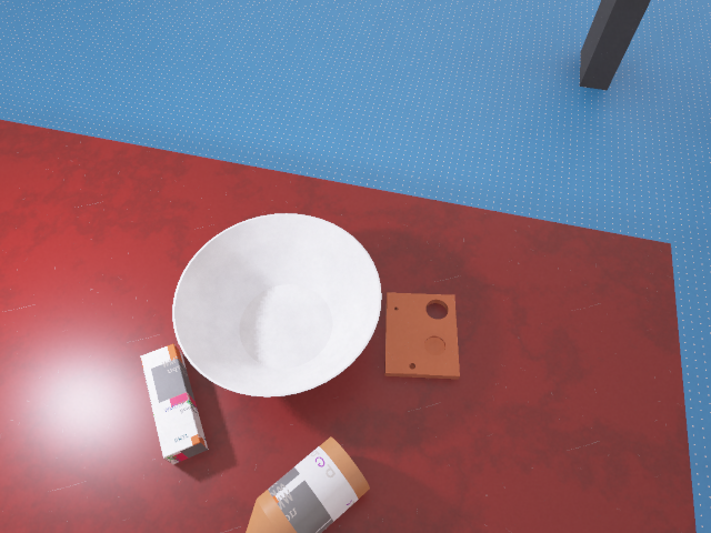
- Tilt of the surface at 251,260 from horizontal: 53°
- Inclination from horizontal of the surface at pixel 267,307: 0°
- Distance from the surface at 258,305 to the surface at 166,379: 0.14 m
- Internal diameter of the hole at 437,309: 0.03 m
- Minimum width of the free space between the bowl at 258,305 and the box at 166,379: 0.04 m
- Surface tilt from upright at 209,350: 37°
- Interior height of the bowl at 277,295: 0.07 m
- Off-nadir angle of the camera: 32°
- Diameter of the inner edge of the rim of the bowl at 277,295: 0.22 m
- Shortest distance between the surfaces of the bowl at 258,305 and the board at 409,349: 0.05 m
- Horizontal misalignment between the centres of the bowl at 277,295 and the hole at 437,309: 0.19 m
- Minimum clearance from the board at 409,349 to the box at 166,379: 0.21 m
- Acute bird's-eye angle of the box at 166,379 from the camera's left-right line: 66°
